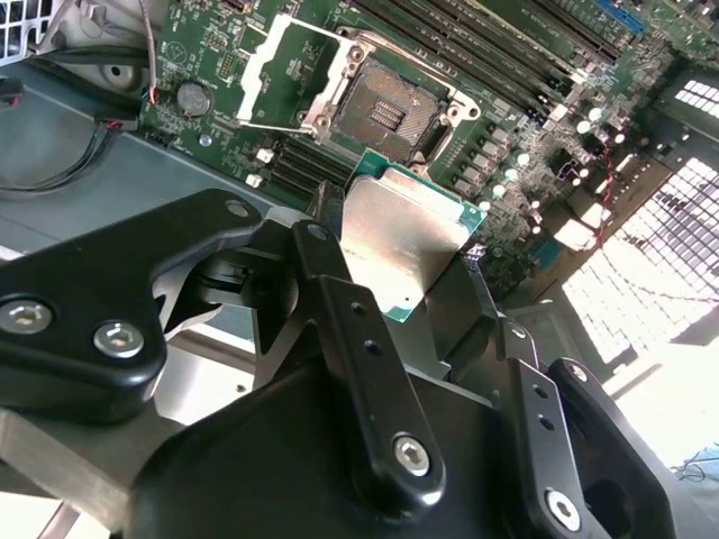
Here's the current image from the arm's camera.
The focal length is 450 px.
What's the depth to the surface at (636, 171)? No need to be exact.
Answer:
29 cm
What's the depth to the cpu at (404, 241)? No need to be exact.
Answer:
15 cm
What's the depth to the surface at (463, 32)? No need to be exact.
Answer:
26 cm
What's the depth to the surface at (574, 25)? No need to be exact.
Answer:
25 cm
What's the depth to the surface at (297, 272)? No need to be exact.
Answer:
10 cm
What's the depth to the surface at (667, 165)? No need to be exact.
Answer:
27 cm
